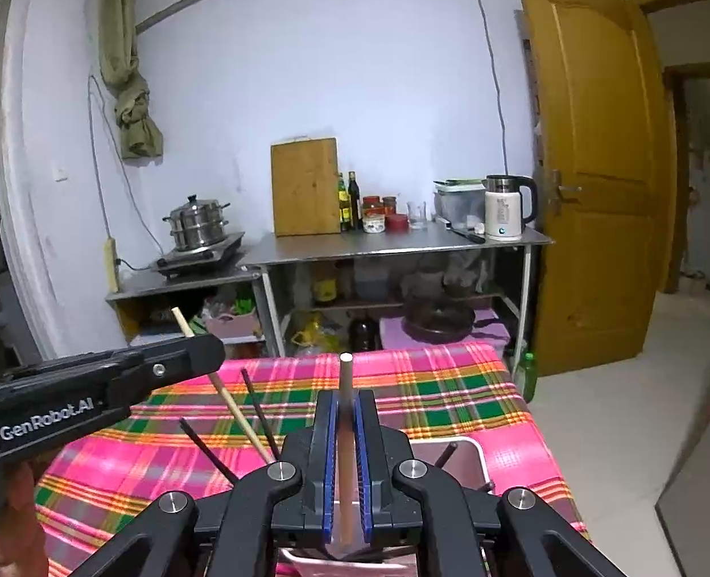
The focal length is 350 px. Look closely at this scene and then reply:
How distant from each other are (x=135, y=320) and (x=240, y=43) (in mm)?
1436

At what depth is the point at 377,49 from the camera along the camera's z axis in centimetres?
137.0

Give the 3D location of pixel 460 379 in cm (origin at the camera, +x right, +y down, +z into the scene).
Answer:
(17.5, 14.7, 54.6)

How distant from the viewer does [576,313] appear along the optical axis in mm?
1409

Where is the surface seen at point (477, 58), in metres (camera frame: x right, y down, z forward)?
(0.594, -1.119, 1.353)

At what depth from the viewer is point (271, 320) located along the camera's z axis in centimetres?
134.3

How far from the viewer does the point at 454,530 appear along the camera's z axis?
5.7cm

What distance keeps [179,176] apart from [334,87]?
2.902 ft

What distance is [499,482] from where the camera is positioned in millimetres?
336

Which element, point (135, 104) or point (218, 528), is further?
point (135, 104)

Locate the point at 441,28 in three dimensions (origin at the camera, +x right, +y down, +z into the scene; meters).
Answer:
(0.426, -1.262, 1.305)

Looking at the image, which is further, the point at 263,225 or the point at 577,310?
the point at 263,225

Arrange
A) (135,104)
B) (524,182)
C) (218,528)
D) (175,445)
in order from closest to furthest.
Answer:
(218,528), (175,445), (524,182), (135,104)

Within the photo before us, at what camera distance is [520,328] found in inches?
53.32

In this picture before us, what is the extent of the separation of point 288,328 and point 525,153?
143.9cm

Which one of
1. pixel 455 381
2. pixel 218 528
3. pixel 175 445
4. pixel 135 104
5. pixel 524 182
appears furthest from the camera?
pixel 135 104

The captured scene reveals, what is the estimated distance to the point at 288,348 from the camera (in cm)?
147.6

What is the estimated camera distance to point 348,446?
4.36 inches

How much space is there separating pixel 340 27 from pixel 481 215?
1110 millimetres

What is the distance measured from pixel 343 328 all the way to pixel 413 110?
112.1cm

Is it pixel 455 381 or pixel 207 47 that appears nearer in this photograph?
pixel 455 381

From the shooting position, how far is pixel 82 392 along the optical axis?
74 millimetres

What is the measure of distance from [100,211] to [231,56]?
0.962 metres
